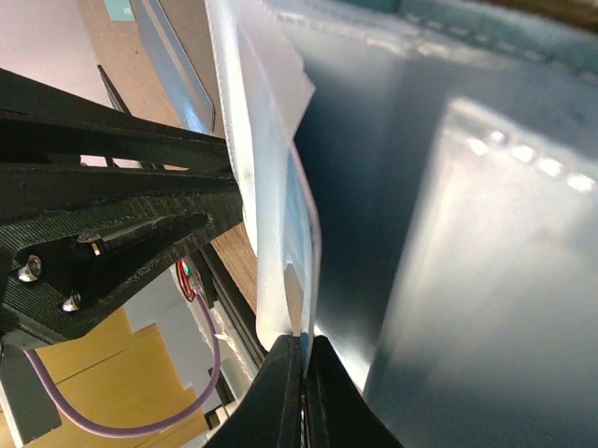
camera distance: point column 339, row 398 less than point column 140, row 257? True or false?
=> True.
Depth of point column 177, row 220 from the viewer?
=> 12 centimeters.
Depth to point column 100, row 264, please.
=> 12 centimeters.
